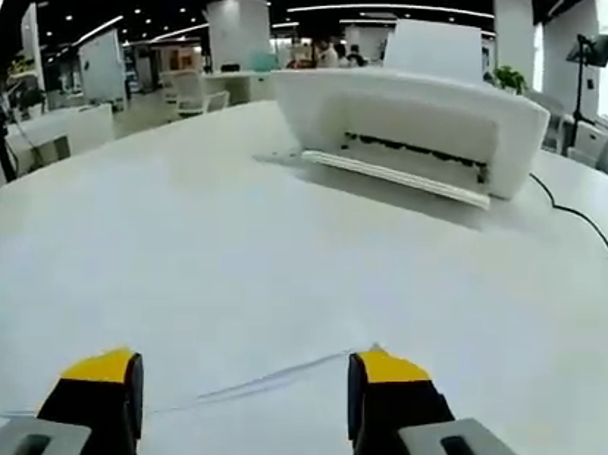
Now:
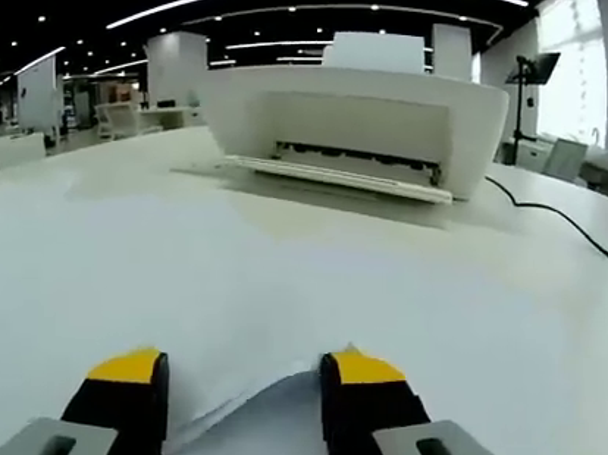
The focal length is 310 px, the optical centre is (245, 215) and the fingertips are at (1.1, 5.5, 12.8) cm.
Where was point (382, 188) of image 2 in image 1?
[433, 190]
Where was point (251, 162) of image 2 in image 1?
[323, 158]
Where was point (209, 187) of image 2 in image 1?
[275, 176]
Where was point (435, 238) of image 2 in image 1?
[472, 239]
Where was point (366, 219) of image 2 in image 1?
[416, 217]
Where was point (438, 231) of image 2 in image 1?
[478, 234]
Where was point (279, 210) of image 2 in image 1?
[339, 205]
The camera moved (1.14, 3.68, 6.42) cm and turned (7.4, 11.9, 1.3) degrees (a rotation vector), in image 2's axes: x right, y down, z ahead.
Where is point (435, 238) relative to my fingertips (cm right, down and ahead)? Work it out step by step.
Same point in image 1: (472, 239)
Lens distortion: too large to triangulate
Depth ≈ 23.2 cm
Right of the camera ≈ 16.5 cm
Down from the camera ≈ 2.0 cm
From the fingertips = (right, down, depth) - fingertips = (16.5, 2.0, 23.2) - (1.1, 5.5, 12.8) = (15.4, -3.5, 10.4) cm
Between the fingers? no
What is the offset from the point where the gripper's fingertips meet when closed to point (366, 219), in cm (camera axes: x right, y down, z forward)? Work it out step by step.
Same point in image 1: (416, 217)
Lens distortion: significant, but it mostly cancels in the depth
Corrected for the turn = (416, 217) rotated by (-7.4, -11.9, -1.3) degrees = (341, 253)
Disparity in y = 253 - 219 = 34 px
Pixels from centre = 253 - 215 = 38 px
Depth = (focal length · move down - pixels from centre · move ahead) / disparity = (310 · 3.68 - 38 · 6.42) / 34 = (1140.8 - 243.96) / 34 = 896.84 / 34 = 26.4 cm
Right of the camera ≈ 10.9 cm
Down from the camera ≈ 0.3 cm
From the fingertips = (right, down, depth) - fingertips = (10.9, 0.3, 26.4) - (1.1, 5.5, 12.8) = (9.8, -5.2, 13.6) cm
Between the fingers? no
